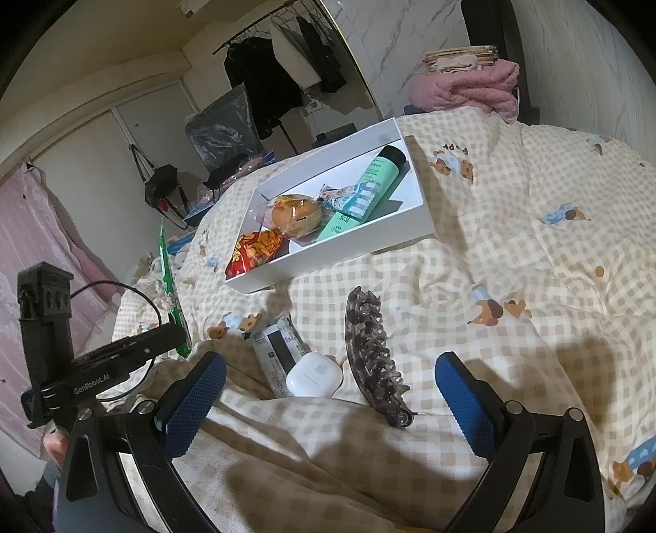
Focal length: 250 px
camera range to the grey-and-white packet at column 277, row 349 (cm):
23.4
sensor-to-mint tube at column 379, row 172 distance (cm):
24.7
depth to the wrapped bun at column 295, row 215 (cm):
27.3
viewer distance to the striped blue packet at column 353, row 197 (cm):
23.8
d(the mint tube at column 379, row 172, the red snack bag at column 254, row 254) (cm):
16.6
